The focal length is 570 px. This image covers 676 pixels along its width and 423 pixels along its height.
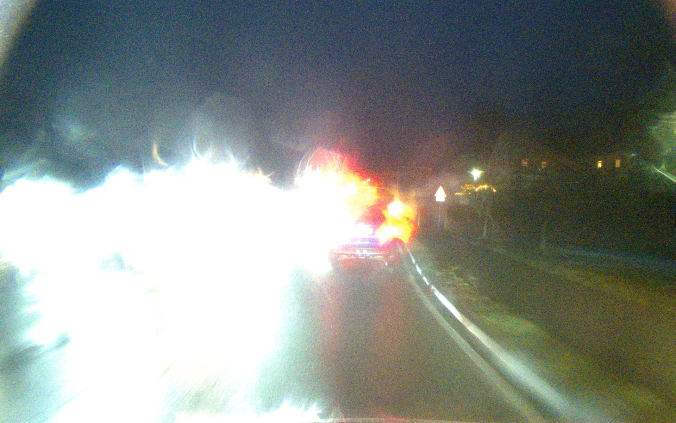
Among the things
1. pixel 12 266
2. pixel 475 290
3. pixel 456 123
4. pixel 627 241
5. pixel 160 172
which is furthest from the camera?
pixel 456 123

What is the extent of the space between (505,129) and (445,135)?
18748mm

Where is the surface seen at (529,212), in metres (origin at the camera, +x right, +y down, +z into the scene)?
(15.12, 0.36, 46.13)

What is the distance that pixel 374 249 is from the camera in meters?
13.8

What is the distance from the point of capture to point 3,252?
13576 mm

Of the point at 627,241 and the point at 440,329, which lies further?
the point at 627,241

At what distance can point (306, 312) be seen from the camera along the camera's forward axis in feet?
26.7

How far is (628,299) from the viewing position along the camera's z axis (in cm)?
964

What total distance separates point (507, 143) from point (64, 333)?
68.7ft

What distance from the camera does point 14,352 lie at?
18.9 ft

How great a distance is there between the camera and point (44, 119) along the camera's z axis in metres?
21.8

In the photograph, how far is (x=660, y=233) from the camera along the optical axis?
32832 millimetres

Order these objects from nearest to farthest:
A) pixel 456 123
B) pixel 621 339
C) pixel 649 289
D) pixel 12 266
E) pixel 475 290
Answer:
pixel 621 339 → pixel 475 290 → pixel 649 289 → pixel 12 266 → pixel 456 123

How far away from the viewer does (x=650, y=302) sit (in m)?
9.24

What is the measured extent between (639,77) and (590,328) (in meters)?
6.75

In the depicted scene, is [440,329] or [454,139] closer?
[440,329]

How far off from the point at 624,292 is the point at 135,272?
33.3ft

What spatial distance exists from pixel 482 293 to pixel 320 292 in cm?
291

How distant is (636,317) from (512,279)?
4.17 m

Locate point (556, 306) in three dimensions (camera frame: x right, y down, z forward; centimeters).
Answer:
(320, 141, 857)

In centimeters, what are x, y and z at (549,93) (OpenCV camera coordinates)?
(830, -438, 2286)

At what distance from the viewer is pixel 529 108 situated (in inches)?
908

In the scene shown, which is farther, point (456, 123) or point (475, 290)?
point (456, 123)
